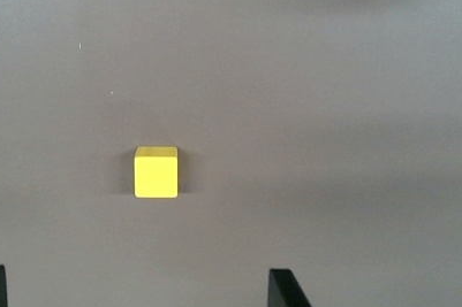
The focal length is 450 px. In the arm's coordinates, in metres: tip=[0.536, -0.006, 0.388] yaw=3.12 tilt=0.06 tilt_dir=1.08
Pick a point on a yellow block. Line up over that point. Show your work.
Yellow block: at (157, 171)
Spot straight below the gripper: (167, 113)
Offset right in the image: about -0.012 m
Offset up in the image: about -0.060 m
Image right, in the arm's axes = (cos(yaw), sin(yaw)) = (cos(3.12), sin(3.12)) = (-1.000, 0.022)
Image up, in the arm's axes = (-sin(yaw), cos(yaw)) = (-0.022, -1.000)
Move = offset right * image right + offset up * image up = -0.012 * (-1.000, 0.022) + (-0.060) * (-0.022, -1.000) = (0.013, 0.060) m
New position = tip + move = (0.536, -0.006) + (0.013, 0.060) = (0.549, 0.054) m
Distance to move = sqrt(0.013^2 + 0.060^2) = 0.061 m
Lined up to begin with (within 0.02 m)? 0.061 >= 0.02, so no
